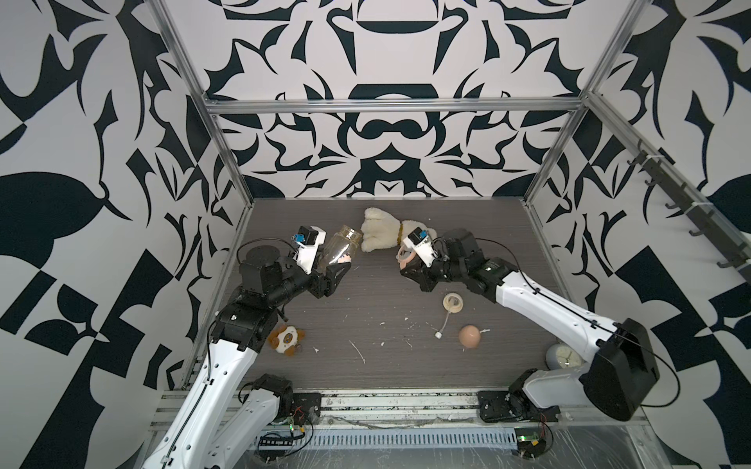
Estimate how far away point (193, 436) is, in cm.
39.8
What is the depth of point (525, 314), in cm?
53.9
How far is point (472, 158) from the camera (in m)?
1.136
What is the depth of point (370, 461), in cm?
69.3
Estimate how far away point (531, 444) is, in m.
0.718
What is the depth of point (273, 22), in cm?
76.7
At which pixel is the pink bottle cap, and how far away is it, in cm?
(469, 336), 84.1 cm
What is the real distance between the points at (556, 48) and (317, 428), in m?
1.200
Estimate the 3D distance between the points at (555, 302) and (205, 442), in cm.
57.4
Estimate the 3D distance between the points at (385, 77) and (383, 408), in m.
0.929
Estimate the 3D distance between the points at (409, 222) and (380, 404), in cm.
56.3
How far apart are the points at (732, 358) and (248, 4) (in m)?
1.309
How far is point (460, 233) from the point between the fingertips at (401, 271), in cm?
22.5
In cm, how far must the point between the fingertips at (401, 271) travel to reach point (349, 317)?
25.0
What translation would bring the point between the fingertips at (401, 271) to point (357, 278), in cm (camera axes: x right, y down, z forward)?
-13.2, 5.2, 21.6
